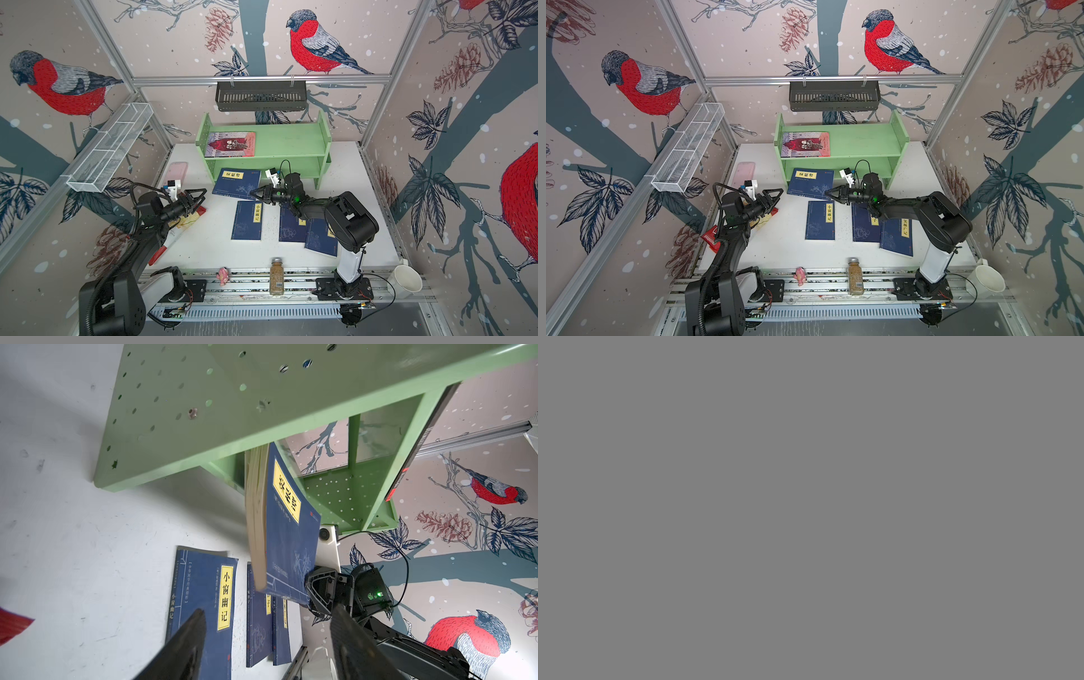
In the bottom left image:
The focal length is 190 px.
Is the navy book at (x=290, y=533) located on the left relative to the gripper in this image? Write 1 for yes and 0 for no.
0
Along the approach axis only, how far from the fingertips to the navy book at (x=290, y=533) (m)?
About 0.109 m.
